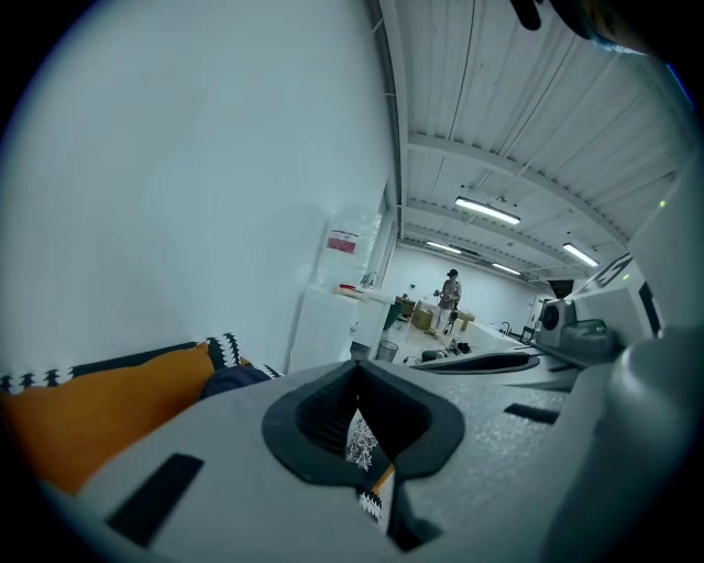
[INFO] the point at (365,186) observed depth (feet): 4.7
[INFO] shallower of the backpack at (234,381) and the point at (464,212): backpack at (234,381)
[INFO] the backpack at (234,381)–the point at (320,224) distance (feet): 2.8
